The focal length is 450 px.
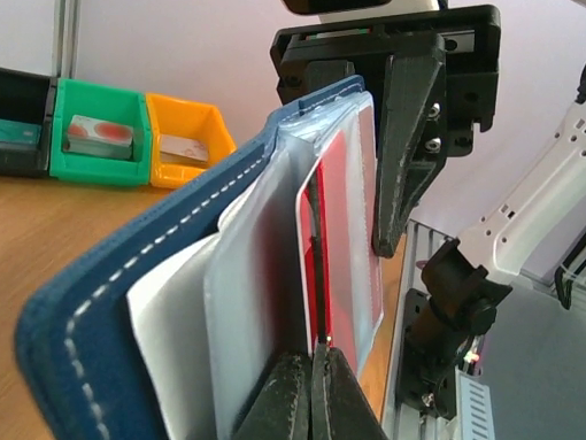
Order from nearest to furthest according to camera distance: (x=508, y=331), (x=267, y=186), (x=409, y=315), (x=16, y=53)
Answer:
(x=267, y=186), (x=409, y=315), (x=508, y=331), (x=16, y=53)

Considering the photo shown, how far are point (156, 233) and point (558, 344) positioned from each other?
0.757m

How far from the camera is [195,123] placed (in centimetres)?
76.3

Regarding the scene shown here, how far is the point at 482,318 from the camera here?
1.571 ft

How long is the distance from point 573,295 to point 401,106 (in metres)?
0.805

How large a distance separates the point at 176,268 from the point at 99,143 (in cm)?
65.1

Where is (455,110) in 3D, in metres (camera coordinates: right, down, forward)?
(0.076, -0.051, 0.207)

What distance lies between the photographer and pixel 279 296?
0.095 meters

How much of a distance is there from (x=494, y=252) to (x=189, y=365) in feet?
1.467

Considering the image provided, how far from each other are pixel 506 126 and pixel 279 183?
2.362ft

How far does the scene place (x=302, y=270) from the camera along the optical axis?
10.0 cm

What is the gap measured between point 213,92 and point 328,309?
75.6 centimetres

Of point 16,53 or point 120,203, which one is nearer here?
point 120,203

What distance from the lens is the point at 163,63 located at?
811 millimetres

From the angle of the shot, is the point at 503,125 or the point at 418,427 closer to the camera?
the point at 418,427

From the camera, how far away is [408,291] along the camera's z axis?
0.646m

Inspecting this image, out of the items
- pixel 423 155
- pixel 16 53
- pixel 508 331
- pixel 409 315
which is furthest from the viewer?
pixel 16 53

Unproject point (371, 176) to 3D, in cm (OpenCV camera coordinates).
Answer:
(2.7, -1.5, 15.6)

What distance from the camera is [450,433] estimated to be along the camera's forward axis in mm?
473

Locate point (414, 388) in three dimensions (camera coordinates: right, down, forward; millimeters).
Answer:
(136, 189, 500)

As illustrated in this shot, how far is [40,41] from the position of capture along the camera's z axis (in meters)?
0.806

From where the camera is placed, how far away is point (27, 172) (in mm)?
568

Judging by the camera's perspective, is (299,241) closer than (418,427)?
Yes
